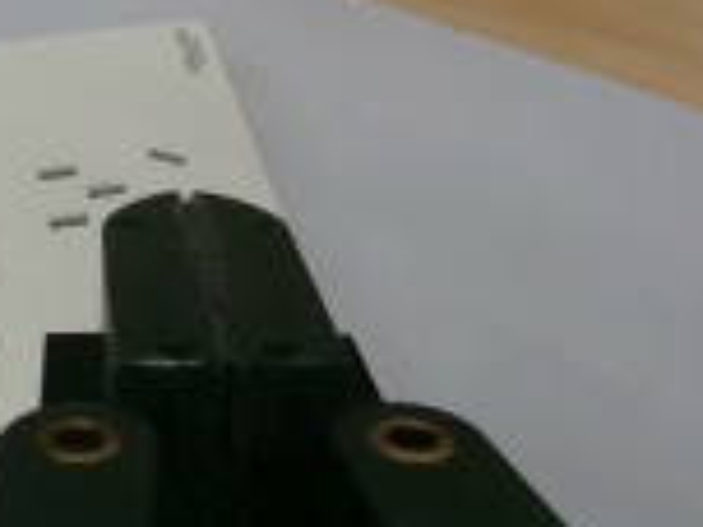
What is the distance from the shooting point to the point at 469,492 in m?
0.069

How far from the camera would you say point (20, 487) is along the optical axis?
6.3 cm

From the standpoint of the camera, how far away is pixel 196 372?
0.076 meters

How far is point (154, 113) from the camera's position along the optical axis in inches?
8.34

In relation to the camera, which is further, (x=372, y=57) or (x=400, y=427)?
(x=372, y=57)

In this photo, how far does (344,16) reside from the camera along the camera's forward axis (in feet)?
0.920

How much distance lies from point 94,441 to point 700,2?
0.322m

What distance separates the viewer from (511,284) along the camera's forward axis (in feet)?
0.780

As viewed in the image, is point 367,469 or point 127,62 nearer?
point 367,469

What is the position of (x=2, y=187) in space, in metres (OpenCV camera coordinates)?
(-0.069, -0.015, 0.192)

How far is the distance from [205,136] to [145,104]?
1.5 centimetres

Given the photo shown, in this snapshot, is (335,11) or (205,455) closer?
(205,455)

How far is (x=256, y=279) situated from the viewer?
0.292 feet

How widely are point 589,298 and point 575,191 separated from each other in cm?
3.1

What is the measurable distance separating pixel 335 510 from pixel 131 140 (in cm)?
14.6

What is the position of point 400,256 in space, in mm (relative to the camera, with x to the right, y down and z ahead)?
(10, -2, 236)

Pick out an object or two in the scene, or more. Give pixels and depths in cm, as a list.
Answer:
- power strip (48, 284): 18.1 cm

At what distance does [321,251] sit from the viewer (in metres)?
0.232
